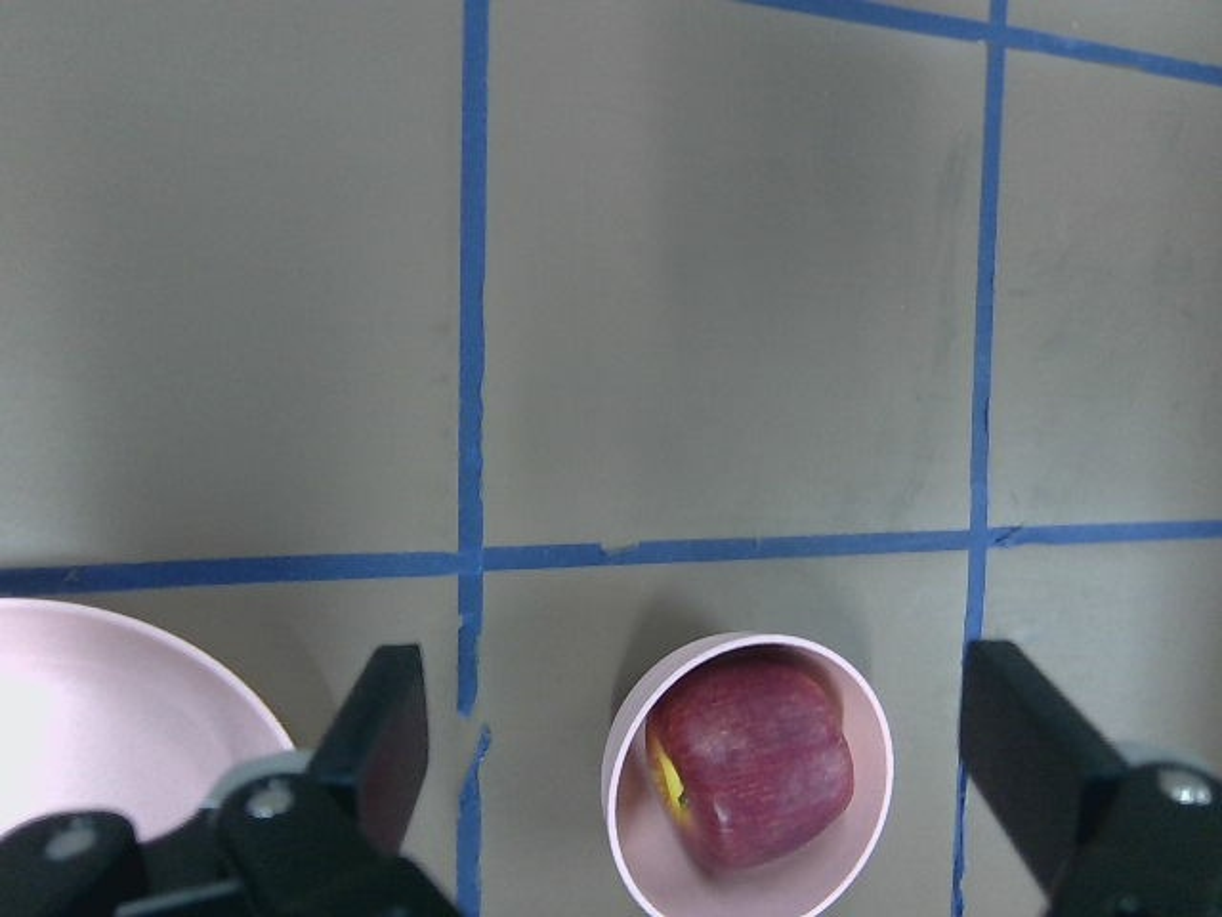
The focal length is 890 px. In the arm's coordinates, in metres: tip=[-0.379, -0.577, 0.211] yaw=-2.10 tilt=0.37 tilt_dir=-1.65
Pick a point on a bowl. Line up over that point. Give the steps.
Bowl: at (799, 883)
Where the gripper would land: (496, 530)
Error right in the picture ≈ 0.116 m
Error up in the picture ≈ -0.149 m
Picture right, in the arm's axes = (cos(yaw), sin(yaw)) = (cos(-2.10), sin(-2.10)) = (-0.505, -0.863)
Picture up, in the arm's axes = (-sin(yaw), cos(yaw)) = (0.863, -0.505)
Move = error right × picture right + error up × picture up = 0.116 × (-0.505, -0.863) + (-0.149) × (0.863, -0.505) = (-0.187, -0.025) m
Goal = tip + move = (-0.379, -0.577) + (-0.187, -0.025) = (-0.566, -0.602) m
Length of the move = √((-0.187)² + (-0.025)²) = 0.189 m
Already lined up (within 0.02 m)? 0.189 ≥ 0.02, so no
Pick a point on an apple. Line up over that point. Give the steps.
Apple: at (749, 755)
Where the gripper would land: (496, 530)
Error right in the picture ≈ 0.082 m
Error up in the picture ≈ -0.082 m
Picture right, in the arm's axes = (cos(yaw), sin(yaw)) = (cos(-2.10), sin(-2.10)) = (-0.505, -0.863)
Picture up, in the arm's axes = (-sin(yaw), cos(yaw)) = (0.863, -0.505)
Move = error right × picture right + error up × picture up = 0.082 × (-0.505, -0.863) + (-0.082) × (0.863, -0.505) = (-0.112, -0.029) m
Goal = tip + move = (-0.379, -0.577) + (-0.112, -0.029) = (-0.491, -0.606) m
Length of the move = √((-0.112)² + (-0.029)²) = 0.116 m
Already lined up (within 0.02 m)? 0.116 ≥ 0.02, so no
